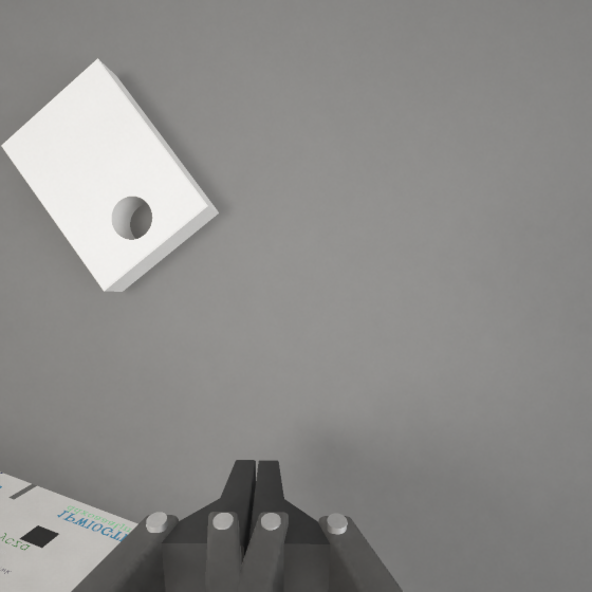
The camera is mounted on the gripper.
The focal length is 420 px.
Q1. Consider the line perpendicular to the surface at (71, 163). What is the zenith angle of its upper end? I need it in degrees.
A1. 0

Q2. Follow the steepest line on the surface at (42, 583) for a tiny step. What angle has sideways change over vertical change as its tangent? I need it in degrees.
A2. 0

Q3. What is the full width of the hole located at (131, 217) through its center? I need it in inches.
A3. 0.6

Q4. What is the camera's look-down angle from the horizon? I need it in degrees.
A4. 82

